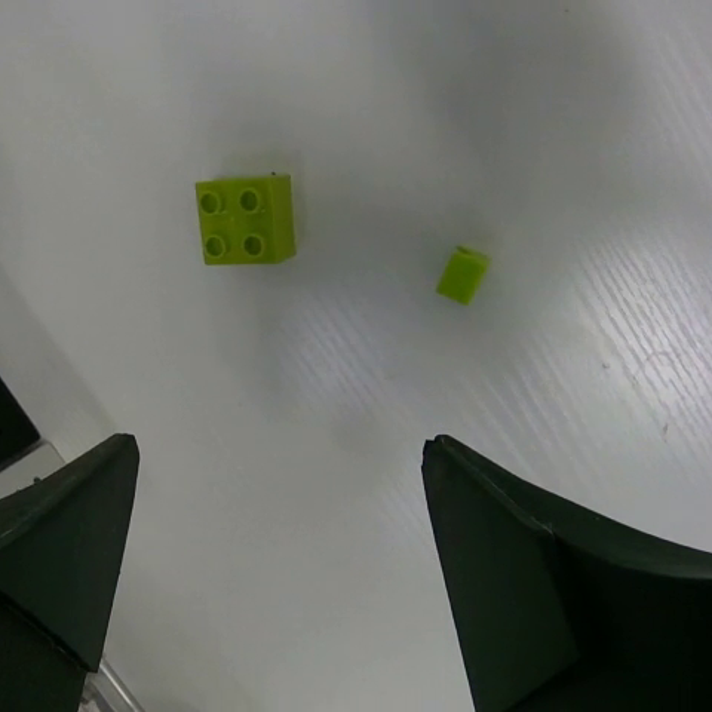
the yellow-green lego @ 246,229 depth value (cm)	21.7
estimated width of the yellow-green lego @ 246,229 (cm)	3.5
